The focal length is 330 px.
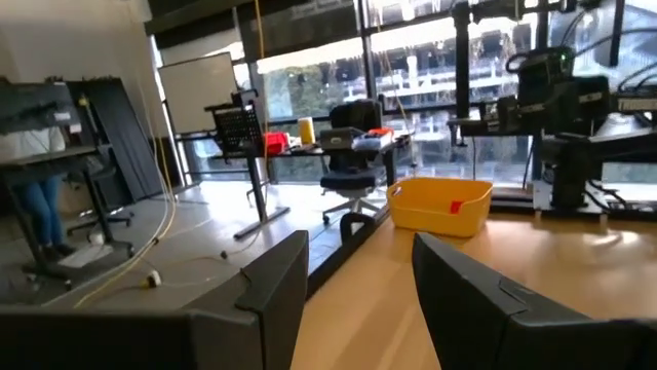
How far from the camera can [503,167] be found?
258.1cm

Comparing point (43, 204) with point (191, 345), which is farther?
point (43, 204)

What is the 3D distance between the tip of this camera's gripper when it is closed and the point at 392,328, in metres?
0.372

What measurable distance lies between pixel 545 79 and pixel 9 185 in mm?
3103

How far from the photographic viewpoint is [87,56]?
392.3cm

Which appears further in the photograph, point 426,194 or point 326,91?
point 326,91

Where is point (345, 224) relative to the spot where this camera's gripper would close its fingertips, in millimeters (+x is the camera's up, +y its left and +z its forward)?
(-63, -21, 645)

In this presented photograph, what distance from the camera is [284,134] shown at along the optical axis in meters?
2.742

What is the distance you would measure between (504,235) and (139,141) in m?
4.687

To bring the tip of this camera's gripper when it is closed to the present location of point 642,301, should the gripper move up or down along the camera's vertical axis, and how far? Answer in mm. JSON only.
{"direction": "down", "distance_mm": 125}

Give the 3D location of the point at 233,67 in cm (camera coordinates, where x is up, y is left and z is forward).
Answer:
(134.7, 109.0, 368.9)

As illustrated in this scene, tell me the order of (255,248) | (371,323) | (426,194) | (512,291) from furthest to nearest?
(255,248)
(426,194)
(371,323)
(512,291)

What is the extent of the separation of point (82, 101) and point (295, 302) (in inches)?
122.63

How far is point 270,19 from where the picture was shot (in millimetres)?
3795

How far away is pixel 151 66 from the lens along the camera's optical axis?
450.5 centimetres

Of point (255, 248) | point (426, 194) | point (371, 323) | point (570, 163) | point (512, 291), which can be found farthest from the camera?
point (255, 248)

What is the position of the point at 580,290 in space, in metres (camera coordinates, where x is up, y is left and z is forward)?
(-0.141, -0.344, 0.454)

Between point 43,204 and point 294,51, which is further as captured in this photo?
point 294,51

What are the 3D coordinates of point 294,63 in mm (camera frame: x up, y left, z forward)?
(1417, 423, 3760)

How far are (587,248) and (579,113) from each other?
8.90 inches

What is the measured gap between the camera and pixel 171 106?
13.397 feet

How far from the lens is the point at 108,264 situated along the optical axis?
2.832m

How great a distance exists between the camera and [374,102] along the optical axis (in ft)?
9.183

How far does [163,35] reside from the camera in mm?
4443

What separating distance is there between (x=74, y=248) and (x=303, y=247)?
12.172 feet

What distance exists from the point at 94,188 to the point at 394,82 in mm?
2978

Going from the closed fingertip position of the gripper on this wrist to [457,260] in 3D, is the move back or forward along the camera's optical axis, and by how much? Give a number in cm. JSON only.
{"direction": "back", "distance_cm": 2.8}
